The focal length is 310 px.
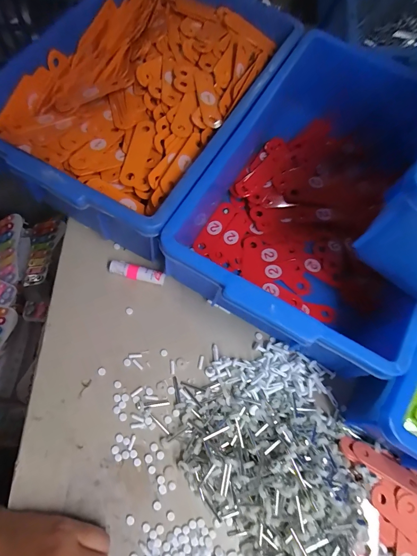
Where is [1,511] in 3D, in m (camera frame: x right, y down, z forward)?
(-0.189, 0.213, 0.251)

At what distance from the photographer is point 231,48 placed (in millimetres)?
418

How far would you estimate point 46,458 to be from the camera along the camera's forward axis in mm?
281

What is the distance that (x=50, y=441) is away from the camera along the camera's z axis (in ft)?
0.944

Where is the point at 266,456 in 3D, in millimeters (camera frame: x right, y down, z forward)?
(54, 174, 292)

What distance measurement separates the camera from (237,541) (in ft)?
0.930

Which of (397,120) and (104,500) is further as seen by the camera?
(397,120)

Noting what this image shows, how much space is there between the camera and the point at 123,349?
336mm

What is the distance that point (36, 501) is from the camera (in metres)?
0.267

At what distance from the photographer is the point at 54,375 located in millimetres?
318

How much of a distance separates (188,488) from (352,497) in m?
0.153

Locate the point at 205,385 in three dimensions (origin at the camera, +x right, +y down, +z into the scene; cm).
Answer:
(-0.4, 12.1, 33.5)

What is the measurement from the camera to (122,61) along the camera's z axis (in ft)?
1.366

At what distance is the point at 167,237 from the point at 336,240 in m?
0.234

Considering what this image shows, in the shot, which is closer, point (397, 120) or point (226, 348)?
point (226, 348)

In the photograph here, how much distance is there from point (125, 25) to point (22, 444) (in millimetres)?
513

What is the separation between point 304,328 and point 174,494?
207 mm

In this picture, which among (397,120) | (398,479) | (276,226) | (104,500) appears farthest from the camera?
(397,120)

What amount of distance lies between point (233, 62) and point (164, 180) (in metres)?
0.192

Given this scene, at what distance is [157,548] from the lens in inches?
10.59

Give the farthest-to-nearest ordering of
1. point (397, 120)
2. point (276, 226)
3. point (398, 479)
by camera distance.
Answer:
point (397, 120) > point (276, 226) > point (398, 479)

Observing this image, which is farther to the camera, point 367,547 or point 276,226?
point 276,226

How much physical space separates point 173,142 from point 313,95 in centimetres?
22.8
